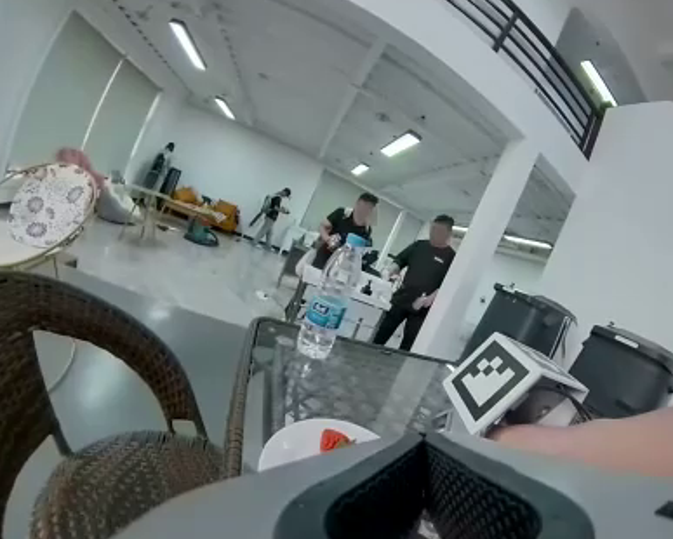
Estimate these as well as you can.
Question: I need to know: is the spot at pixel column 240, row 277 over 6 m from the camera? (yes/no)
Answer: no

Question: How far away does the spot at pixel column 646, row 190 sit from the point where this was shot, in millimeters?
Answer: 1254 mm

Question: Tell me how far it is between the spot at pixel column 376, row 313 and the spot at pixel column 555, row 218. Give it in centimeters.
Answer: 334.5 cm

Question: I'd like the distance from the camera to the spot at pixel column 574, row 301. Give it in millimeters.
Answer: 1652 mm

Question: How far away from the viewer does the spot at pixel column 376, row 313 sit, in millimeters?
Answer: 1980 mm

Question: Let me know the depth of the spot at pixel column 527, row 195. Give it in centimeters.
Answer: 305.4 cm

